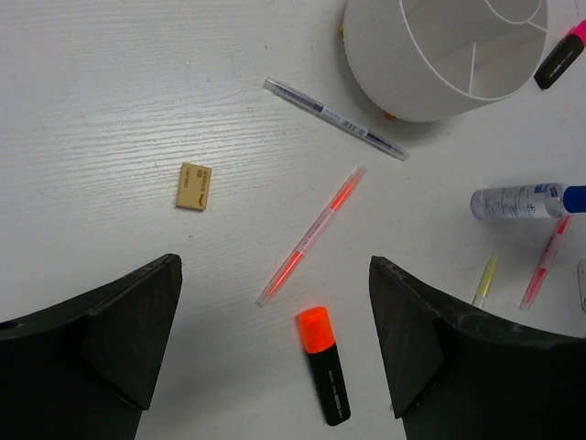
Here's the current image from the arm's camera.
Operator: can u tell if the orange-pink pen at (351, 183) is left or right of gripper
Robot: Right
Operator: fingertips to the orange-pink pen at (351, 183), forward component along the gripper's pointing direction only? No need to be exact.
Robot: 15 centimetres
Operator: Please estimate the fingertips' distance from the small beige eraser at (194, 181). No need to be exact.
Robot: 14 centimetres
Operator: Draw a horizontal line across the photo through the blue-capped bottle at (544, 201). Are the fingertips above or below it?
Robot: Below
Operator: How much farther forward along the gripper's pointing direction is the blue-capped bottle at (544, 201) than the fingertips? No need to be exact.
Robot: 13 centimetres
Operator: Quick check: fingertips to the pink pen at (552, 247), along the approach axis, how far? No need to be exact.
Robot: 17 centimetres
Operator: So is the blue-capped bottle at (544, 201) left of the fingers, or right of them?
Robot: Right
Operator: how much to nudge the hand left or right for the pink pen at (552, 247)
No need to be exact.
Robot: 32 centimetres to the right
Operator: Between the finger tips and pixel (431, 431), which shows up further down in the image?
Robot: Pixel (431, 431)
